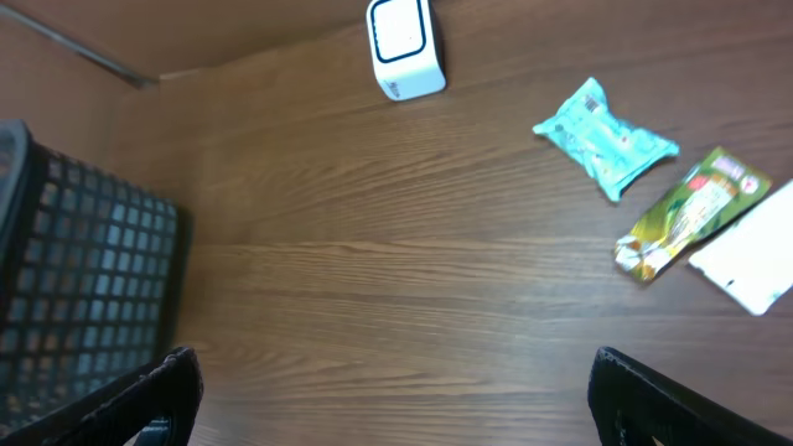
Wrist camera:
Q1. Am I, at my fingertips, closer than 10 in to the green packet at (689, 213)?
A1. No.

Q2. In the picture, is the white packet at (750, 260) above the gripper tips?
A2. Yes.

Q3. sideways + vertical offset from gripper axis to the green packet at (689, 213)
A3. Right 10.5 in, down 2.9 in.

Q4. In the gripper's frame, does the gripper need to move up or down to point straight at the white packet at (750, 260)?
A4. Down.

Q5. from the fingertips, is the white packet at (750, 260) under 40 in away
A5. Yes.

